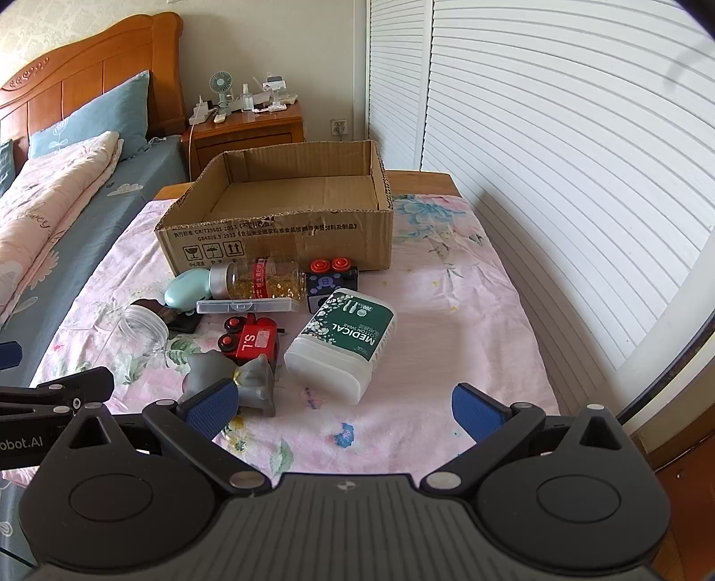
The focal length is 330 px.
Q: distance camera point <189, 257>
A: 13.1in or so.
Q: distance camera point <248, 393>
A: 8.8in or so.
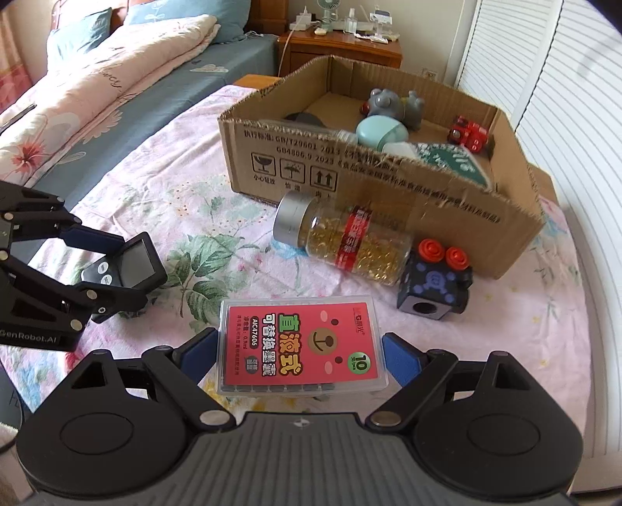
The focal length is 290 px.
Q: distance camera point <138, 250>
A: 7.8in or so.
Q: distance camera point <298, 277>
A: 8.2in or so.
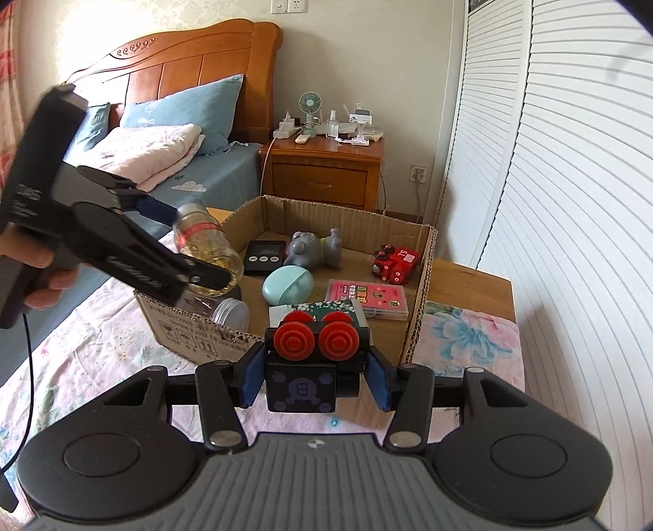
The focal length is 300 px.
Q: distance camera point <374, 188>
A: 43.7in or so.
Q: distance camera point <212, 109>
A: 41.6in or so.
